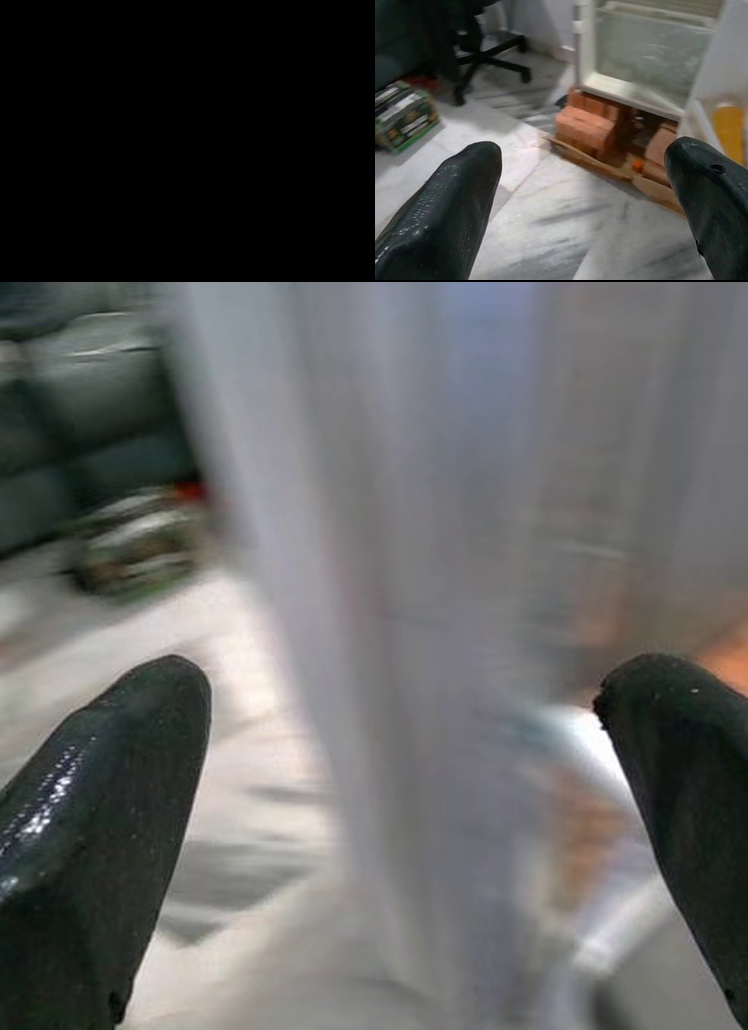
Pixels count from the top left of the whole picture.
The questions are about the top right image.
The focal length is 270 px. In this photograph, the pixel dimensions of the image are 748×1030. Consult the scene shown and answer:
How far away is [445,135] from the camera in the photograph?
1.182 m

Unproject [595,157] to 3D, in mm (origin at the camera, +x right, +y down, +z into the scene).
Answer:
(129, 65, 992)

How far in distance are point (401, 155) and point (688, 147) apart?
4.131ft

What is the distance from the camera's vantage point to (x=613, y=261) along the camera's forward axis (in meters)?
0.778

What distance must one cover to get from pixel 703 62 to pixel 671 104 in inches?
12.22

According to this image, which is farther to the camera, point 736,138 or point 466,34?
point 466,34

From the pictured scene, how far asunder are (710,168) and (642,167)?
83.0cm

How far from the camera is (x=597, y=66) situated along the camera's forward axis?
960 millimetres

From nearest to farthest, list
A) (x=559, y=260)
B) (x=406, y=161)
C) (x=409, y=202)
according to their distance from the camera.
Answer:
(x=409, y=202) → (x=559, y=260) → (x=406, y=161)

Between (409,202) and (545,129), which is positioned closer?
(409,202)

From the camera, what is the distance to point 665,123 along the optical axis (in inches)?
33.31

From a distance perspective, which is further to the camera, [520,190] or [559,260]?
[520,190]

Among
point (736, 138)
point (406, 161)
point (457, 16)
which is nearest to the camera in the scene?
point (736, 138)

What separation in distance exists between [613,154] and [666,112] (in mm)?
273

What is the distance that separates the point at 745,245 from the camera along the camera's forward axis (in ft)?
0.194

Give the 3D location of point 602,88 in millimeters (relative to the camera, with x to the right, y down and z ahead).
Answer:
(141, -176, 913)

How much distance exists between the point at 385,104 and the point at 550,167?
0.716m

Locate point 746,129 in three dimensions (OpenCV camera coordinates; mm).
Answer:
(374, -22, 523)

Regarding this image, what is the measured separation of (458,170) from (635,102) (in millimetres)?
840

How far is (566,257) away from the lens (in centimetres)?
79.3

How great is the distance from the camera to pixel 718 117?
0.559 m

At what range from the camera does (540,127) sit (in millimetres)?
1162

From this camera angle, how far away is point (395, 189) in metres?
1.000
